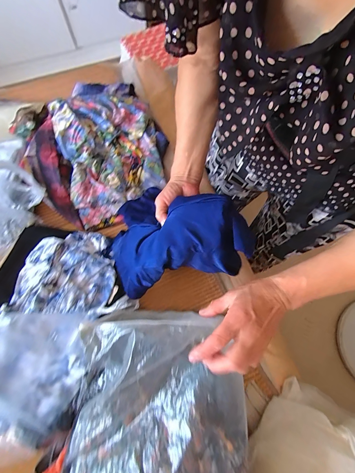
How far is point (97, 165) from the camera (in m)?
0.555
